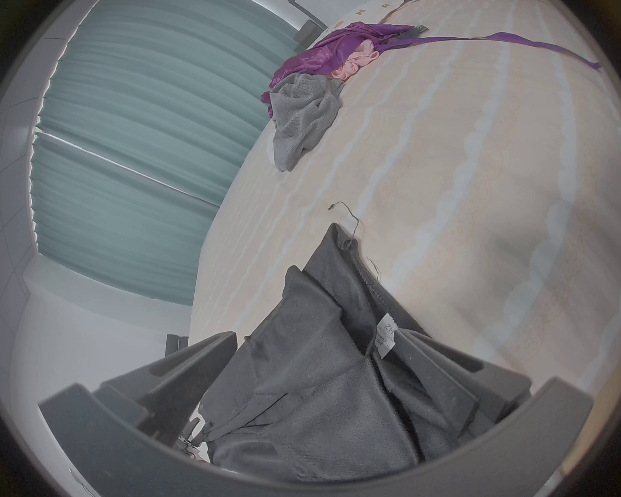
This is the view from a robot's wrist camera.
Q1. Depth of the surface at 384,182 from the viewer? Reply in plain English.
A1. From where the picture was taken, the surface at 384,182 is about 15.3 cm away.

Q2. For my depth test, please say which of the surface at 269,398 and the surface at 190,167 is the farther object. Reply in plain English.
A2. Comparing the surface at 269,398 with the surface at 190,167, the object at greater depth is the surface at 190,167.

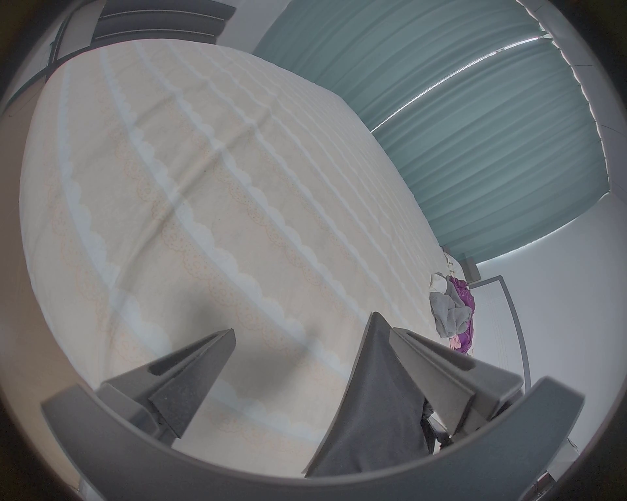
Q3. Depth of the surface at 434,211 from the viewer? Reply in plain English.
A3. From where the picture was taken, the surface at 434,211 is about 134.5 cm away.

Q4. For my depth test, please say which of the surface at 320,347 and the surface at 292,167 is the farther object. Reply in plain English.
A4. Comparing the surface at 320,347 with the surface at 292,167, the object at greater depth is the surface at 292,167.

